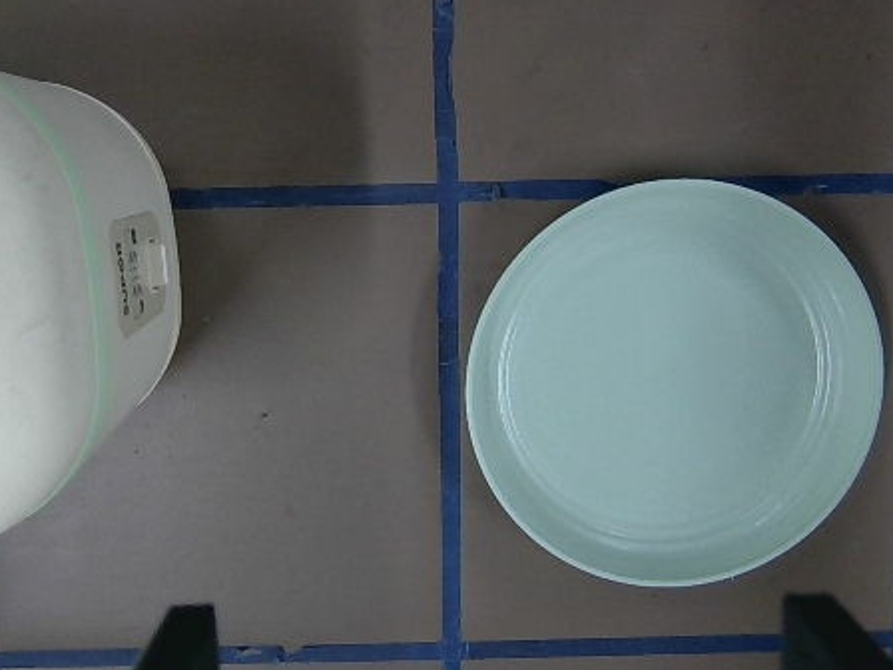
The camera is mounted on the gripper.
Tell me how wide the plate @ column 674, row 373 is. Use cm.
Measured across, the plate @ column 674, row 373 comes to 20.3 centimetres.
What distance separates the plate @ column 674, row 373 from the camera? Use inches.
The camera sees the plate @ column 674, row 373 at a depth of 18.0 inches.
